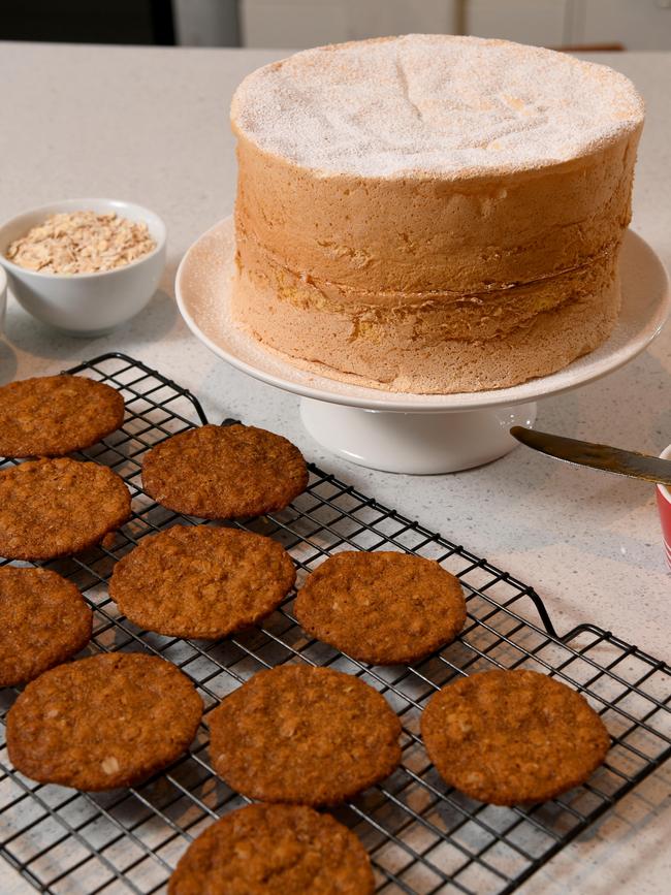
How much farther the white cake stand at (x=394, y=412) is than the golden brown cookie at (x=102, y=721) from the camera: 14.4 cm.
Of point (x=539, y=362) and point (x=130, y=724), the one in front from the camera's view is point (x=130, y=724).
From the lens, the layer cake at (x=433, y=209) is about 87.5 cm away.
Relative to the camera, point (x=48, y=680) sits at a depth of 82.4 cm.
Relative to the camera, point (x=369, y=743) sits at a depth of 79.2 cm.
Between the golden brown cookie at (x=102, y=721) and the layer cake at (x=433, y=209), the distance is 29.6 cm.
